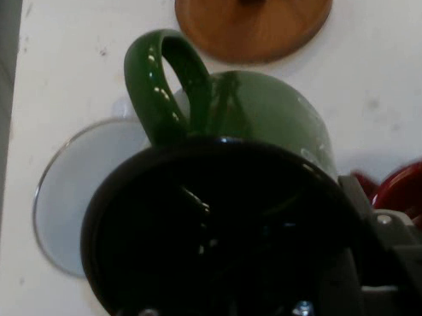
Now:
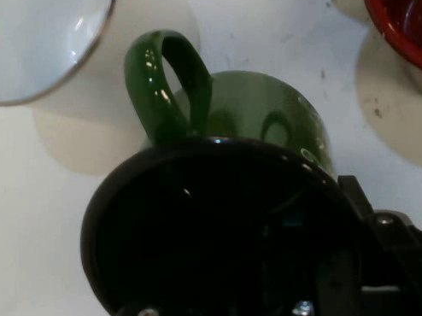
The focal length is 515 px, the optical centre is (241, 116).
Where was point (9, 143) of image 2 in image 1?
[50, 291]
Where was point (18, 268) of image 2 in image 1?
out of view
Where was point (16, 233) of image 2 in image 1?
out of view
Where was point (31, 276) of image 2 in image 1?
out of view
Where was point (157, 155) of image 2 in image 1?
on the gripper
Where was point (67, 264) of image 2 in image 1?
out of view
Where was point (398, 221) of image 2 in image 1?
on the gripper
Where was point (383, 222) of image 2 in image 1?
on the gripper
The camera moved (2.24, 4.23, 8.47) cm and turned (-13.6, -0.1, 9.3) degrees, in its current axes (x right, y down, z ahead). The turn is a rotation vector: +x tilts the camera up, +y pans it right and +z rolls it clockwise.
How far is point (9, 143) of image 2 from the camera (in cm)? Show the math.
Same point in image 1: (50, 291)
Lens distortion: small
Without the rotation = (50, 291) rotated by (13.6, 0.1, -9.3) degrees = (81, 189)
Shift in x = 81 - 9 = 72 px
Pixels from centre = 81 - 241 = -160 px
Depth = (focal length * move right - pixels from centre * move ahead) / shift = (515 * 2.24 - (-160) * 8.47) / 72 = (1153.6 - (-1355.2)) / 72 = 2508.8 / 72 = 34.8 cm
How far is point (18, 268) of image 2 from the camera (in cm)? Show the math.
Same point in image 1: out of view, so can't triangulate
Depth by eye ~ 33.7 cm
